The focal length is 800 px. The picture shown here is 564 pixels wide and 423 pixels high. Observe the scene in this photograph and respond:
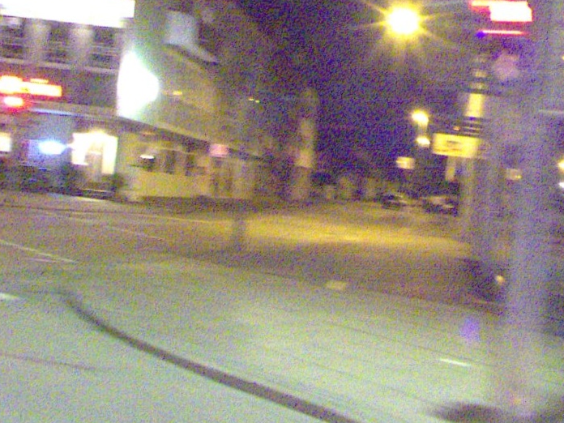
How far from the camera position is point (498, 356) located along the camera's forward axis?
775 cm

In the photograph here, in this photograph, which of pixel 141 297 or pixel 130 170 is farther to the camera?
pixel 130 170

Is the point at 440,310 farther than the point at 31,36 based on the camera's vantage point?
No

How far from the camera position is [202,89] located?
4111 centimetres

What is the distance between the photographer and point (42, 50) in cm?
3177

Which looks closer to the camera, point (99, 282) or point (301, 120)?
point (99, 282)

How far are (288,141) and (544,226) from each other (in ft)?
198

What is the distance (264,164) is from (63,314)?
51519 millimetres

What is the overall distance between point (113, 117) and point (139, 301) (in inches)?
879

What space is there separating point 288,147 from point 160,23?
31.0m

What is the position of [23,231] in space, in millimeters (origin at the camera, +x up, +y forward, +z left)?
(-411, 18683, 5339)

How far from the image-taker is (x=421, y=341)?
8308mm

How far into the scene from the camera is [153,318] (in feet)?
28.3

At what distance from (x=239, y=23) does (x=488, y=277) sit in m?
33.4

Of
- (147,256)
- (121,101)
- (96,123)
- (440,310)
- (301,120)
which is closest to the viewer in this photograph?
(440,310)

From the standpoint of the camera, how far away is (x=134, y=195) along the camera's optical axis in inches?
1353

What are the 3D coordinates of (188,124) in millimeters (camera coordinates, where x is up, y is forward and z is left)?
(3919, 39283, 4160)

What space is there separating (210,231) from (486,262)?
9629 millimetres

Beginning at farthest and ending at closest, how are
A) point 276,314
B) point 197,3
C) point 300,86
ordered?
1. point 300,86
2. point 197,3
3. point 276,314

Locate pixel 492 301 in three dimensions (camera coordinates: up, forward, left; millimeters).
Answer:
(-1291, 11439, -3077)

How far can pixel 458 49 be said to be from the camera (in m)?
11.1

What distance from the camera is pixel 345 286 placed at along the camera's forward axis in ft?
41.5

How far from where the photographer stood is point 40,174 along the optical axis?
103 feet
